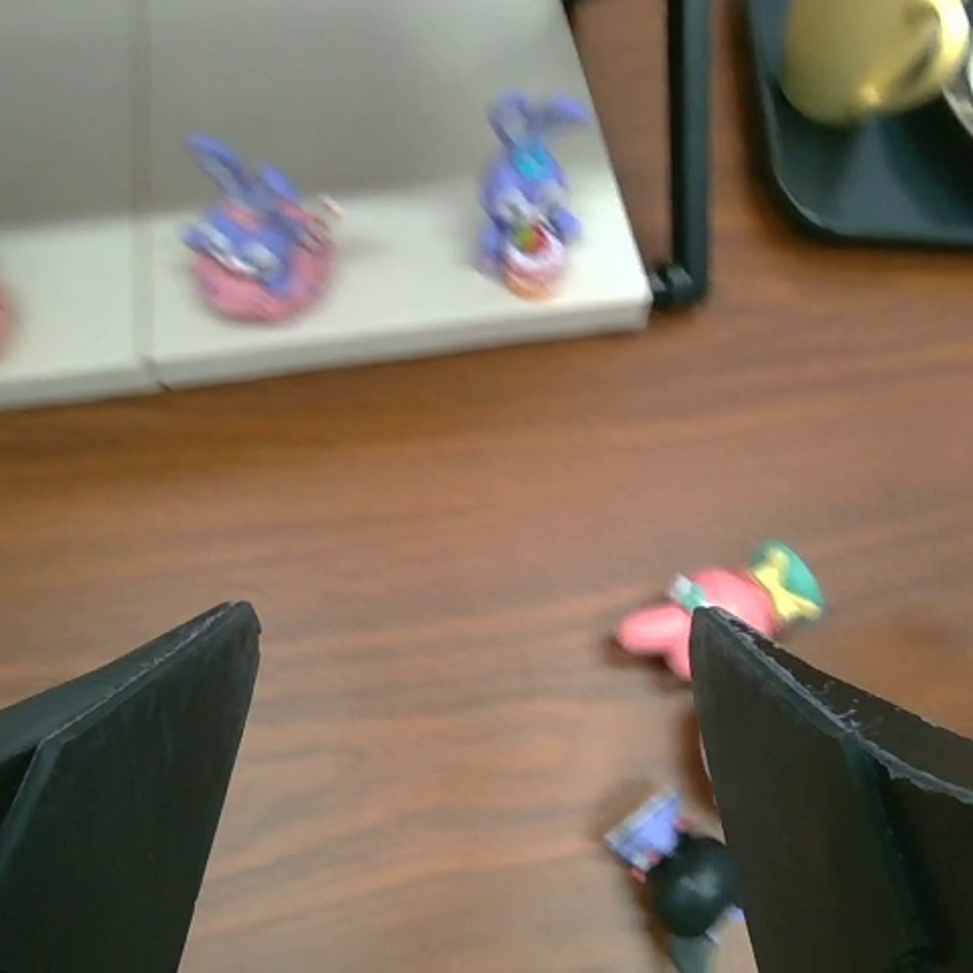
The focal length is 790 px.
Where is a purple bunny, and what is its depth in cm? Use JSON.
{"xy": [524, 187], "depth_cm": 32.3}
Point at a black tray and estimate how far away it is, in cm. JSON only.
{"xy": [905, 181], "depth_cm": 43.8}
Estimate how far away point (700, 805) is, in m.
0.314
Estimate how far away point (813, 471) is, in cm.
37.2
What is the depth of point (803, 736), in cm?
9.2
